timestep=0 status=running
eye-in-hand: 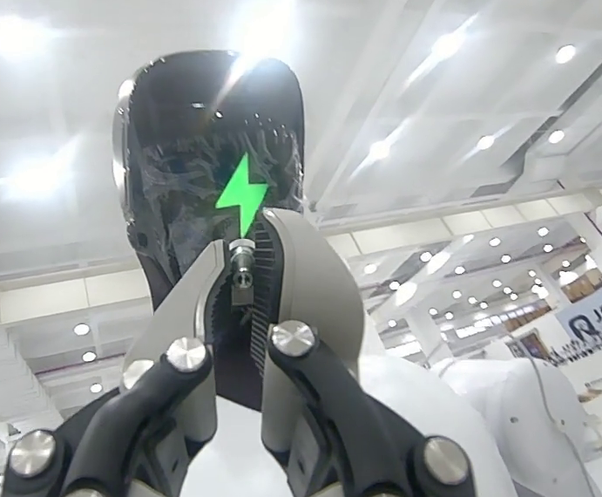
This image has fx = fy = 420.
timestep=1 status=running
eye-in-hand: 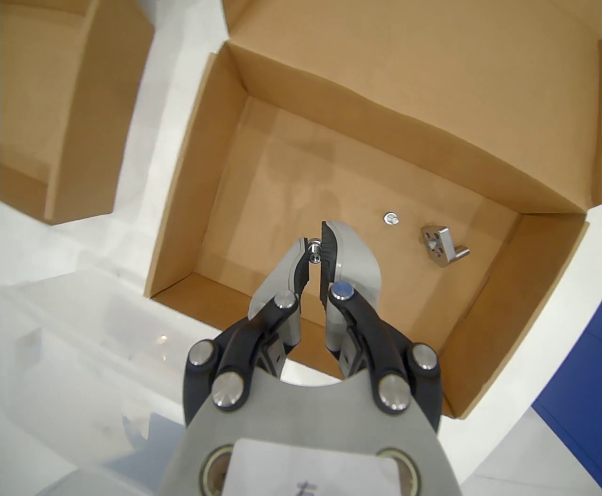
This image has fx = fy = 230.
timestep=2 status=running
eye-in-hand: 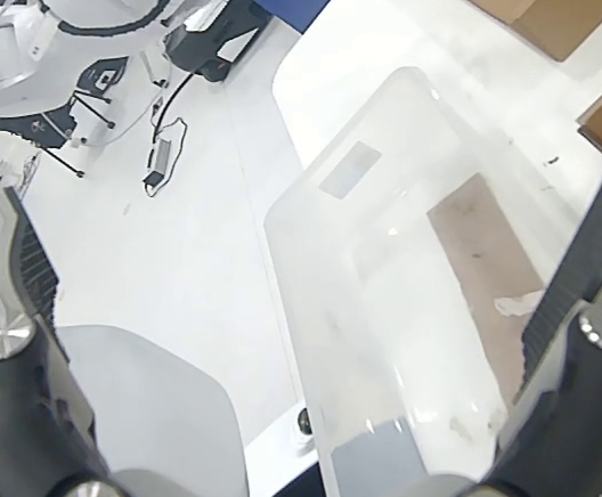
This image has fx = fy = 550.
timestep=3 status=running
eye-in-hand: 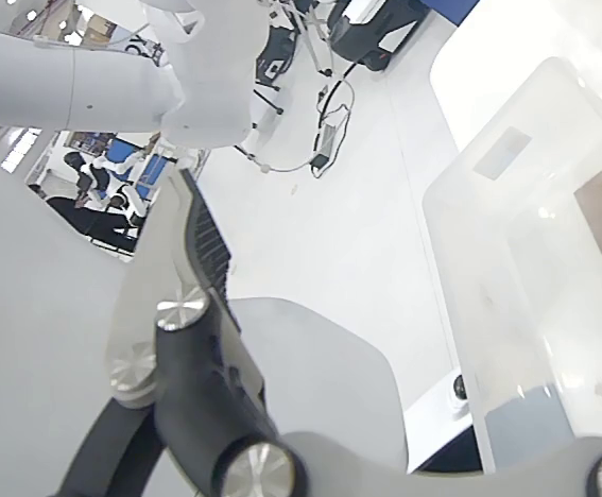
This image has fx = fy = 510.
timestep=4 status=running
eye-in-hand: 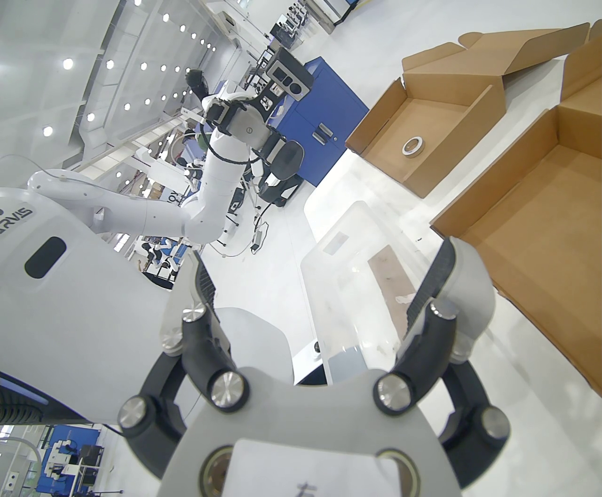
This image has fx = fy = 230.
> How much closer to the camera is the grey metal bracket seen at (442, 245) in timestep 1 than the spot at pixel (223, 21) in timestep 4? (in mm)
5066 millimetres
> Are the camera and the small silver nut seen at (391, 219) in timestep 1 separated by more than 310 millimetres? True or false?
false
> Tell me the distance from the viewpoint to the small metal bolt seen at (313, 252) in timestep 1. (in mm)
125 millimetres
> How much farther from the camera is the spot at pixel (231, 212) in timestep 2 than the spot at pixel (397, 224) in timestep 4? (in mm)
1787 millimetres
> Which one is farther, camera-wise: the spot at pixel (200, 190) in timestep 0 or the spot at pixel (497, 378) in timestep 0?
the spot at pixel (497, 378) in timestep 0
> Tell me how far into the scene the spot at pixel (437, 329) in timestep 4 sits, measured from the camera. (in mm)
71 millimetres
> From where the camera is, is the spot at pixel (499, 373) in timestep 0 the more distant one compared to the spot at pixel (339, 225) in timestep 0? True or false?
false
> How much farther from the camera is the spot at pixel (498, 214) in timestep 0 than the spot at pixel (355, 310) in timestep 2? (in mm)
6052 millimetres
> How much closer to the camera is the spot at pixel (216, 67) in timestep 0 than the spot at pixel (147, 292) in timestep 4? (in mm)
72 millimetres
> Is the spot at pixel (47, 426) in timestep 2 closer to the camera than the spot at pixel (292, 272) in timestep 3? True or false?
true
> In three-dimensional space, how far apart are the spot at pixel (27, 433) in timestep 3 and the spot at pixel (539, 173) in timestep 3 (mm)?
457 millimetres
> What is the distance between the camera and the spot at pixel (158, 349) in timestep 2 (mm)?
542 millimetres
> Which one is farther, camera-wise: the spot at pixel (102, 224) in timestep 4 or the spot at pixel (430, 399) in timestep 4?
the spot at pixel (102, 224) in timestep 4
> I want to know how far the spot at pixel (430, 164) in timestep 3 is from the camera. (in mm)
2062 millimetres
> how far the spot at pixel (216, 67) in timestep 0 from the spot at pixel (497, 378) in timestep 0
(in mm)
368 millimetres
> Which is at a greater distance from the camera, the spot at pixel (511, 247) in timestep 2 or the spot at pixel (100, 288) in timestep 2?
the spot at pixel (100, 288) in timestep 2
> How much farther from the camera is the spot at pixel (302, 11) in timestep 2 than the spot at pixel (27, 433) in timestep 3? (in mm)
1018 millimetres
